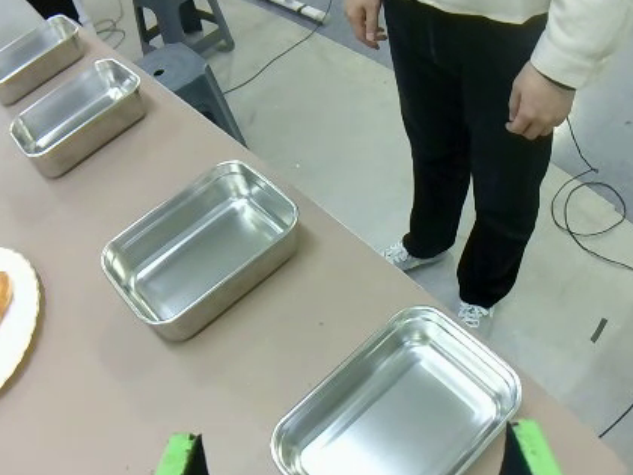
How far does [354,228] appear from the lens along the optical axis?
172.5 cm

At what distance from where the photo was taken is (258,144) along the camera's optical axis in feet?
6.642

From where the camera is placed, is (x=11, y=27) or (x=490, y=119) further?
(x=11, y=27)

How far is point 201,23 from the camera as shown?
2.480 meters

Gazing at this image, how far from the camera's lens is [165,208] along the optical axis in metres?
0.554

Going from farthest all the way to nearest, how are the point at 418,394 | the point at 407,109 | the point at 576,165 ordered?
the point at 576,165, the point at 407,109, the point at 418,394

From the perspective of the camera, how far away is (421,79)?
998 millimetres

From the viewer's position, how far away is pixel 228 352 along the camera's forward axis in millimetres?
502

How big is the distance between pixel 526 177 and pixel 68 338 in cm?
84.0

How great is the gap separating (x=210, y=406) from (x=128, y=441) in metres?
0.085

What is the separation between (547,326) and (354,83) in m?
1.259

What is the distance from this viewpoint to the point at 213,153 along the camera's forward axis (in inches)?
26.24

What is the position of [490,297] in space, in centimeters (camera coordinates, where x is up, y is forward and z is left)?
(-15.3, 137.1, -45.7)

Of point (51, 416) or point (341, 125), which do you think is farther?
point (341, 125)

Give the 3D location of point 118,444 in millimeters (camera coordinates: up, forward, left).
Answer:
(-188, 457, 186)

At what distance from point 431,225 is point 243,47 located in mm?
1483

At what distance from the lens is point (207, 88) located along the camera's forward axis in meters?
1.592

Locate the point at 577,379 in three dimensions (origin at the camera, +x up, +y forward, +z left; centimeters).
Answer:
(-37.2, 132.2, -71.1)

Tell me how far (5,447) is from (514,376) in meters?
0.490

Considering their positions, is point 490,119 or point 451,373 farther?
point 490,119

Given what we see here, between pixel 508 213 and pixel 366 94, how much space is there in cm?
118.7

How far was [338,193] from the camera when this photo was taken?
1.824 meters

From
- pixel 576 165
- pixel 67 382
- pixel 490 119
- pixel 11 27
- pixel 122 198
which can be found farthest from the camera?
pixel 11 27
